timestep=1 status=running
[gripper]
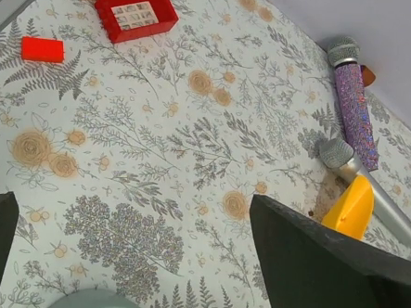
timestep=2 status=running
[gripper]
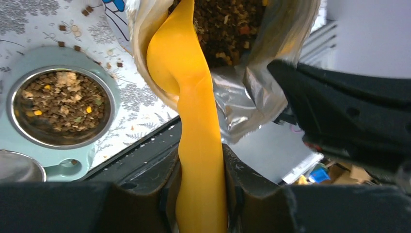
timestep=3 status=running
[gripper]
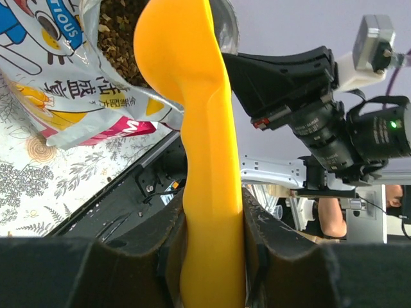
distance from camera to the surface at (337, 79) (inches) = 11.1
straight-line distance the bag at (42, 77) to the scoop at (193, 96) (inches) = 9.5
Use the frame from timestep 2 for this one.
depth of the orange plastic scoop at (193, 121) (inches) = 4.4
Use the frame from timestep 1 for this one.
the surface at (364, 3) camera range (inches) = 27.2
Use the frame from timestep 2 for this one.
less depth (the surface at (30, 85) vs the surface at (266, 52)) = surface at (266, 52)
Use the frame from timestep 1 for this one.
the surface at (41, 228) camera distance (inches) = 16.3
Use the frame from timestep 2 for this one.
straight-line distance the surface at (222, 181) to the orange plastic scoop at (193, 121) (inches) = 1.3
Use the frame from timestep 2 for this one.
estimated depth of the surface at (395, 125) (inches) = 5.2
